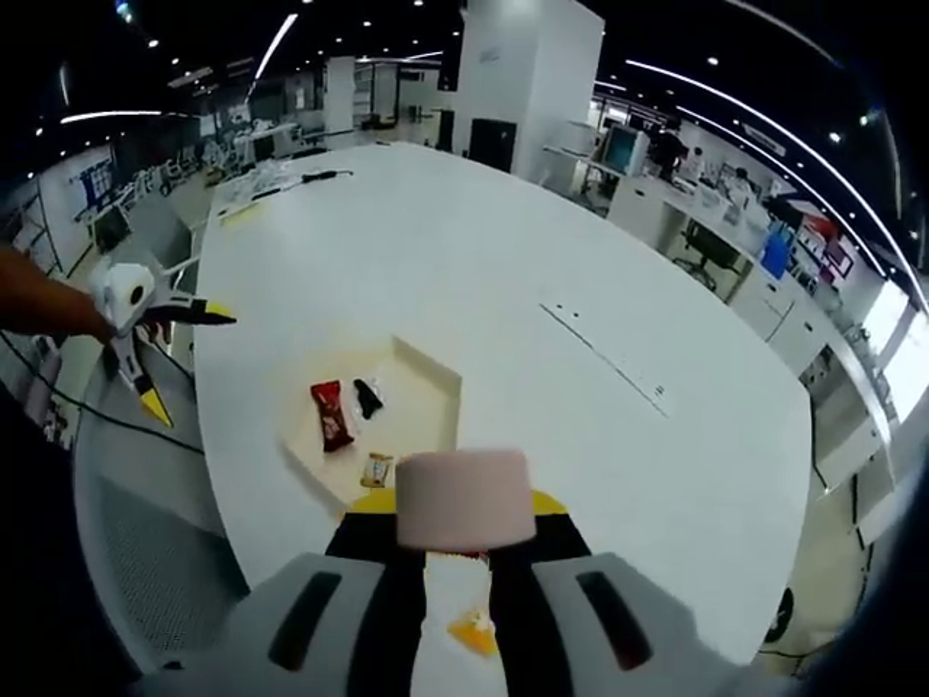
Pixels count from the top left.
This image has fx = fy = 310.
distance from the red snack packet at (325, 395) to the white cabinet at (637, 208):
239.8 cm
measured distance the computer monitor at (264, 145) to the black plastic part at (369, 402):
598.5 cm
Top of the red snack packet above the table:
2.0 cm
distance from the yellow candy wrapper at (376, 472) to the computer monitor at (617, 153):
258.8 cm
